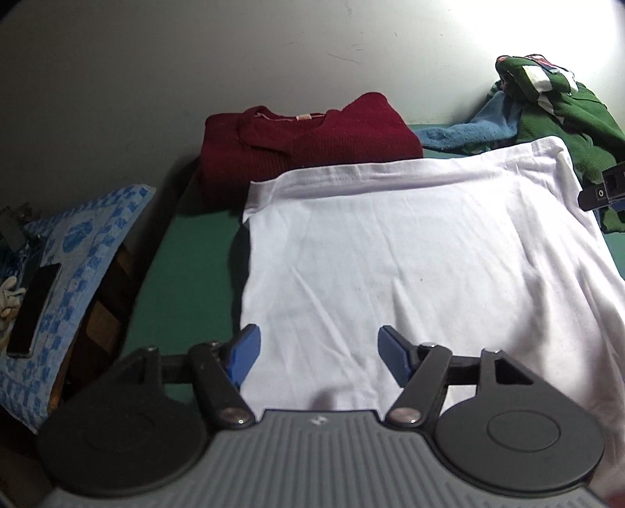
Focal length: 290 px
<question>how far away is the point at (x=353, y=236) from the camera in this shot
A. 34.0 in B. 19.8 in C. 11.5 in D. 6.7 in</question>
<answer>C.</answer>
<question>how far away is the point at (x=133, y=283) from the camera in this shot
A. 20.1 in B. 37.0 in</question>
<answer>A.</answer>
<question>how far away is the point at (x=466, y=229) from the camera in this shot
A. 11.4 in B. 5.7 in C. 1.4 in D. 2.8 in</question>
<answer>A.</answer>
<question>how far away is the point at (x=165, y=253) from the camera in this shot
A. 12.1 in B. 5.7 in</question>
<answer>A.</answer>
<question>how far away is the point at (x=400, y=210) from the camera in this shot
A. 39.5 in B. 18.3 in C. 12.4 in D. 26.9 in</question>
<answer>C.</answer>
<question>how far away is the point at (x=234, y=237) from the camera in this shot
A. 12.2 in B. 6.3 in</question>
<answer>A.</answer>
